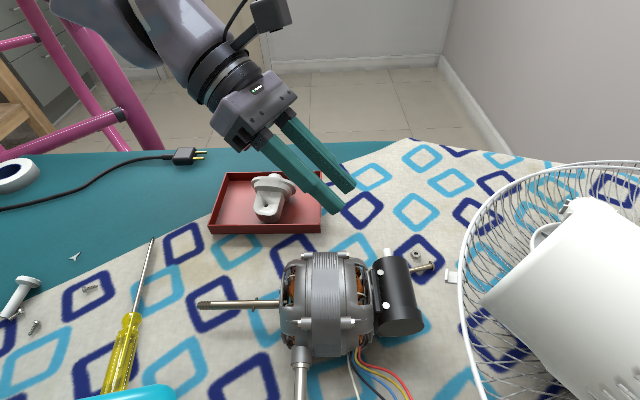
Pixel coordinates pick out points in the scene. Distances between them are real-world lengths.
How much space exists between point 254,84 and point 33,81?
7.664 feet

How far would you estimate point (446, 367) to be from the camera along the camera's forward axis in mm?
273

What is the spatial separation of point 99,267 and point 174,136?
1707 mm

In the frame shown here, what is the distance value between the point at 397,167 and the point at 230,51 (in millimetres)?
289

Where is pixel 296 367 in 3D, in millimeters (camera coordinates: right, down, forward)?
(-18, 130, 236)

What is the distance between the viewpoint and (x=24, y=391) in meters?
0.274

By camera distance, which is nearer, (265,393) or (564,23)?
(265,393)

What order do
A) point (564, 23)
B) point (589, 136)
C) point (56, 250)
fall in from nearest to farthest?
1. point (56, 250)
2. point (589, 136)
3. point (564, 23)

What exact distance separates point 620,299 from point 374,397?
0.620ft

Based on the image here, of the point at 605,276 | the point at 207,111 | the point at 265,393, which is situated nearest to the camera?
the point at 605,276

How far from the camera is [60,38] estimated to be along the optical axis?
6.641 feet

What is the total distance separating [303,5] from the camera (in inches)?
82.32

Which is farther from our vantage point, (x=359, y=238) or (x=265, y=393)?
(x=359, y=238)

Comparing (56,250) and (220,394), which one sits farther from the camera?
(56,250)

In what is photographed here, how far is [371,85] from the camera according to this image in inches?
87.59

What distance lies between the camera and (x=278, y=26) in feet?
0.781

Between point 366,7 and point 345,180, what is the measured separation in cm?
222.0

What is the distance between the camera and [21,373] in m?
0.285

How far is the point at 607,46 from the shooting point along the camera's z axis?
0.967m

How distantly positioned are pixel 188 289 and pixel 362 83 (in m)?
2.191

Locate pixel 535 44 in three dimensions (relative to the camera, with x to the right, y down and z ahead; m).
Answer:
(0.914, -0.659, 1.295)

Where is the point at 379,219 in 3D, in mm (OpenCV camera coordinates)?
(77, 25, 394)

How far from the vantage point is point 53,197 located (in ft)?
1.459
